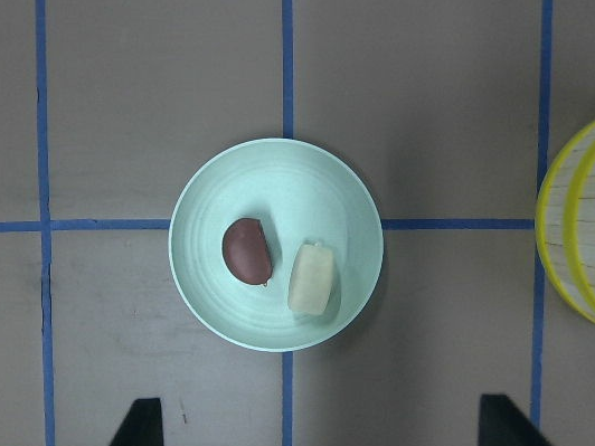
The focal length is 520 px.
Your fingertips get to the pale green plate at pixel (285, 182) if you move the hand 4 mm left, 60 mm up and 347 mm forward.
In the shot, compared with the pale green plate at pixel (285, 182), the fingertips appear lower.
